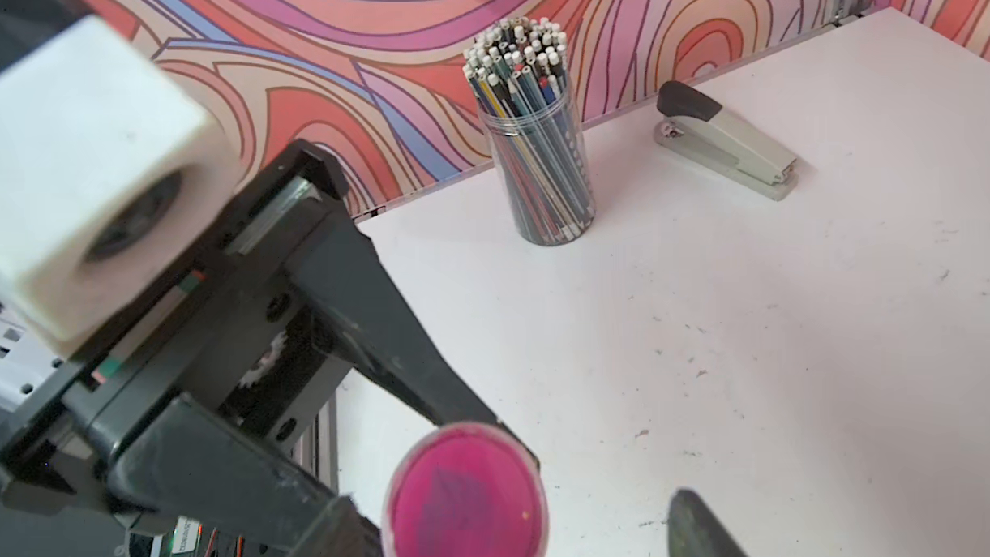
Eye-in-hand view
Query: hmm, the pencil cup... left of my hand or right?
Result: right
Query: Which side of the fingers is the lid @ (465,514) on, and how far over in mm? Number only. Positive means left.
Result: 11
